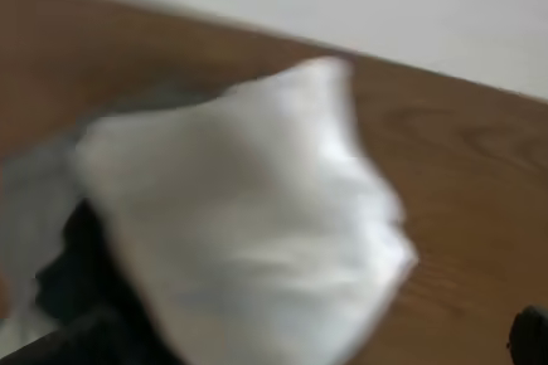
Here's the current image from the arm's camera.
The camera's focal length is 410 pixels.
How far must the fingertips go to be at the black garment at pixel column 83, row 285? I'd put it at 21.8 cm.
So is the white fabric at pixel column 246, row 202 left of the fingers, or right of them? Confirmed: left.
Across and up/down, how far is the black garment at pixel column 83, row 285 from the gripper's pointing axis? Shift 14.8 cm to the left and 9.7 cm down.
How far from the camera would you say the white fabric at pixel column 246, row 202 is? Roughly 25.7 cm from the viewpoint.
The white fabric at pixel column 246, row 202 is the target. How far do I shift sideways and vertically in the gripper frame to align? The alignment correction needed for the white fabric at pixel column 246, row 202 in the gripper's own frame is 4.6 cm to the left and 5.2 cm down.
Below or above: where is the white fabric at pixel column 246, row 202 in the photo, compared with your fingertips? In the photo, the white fabric at pixel column 246, row 202 is above the fingertips.
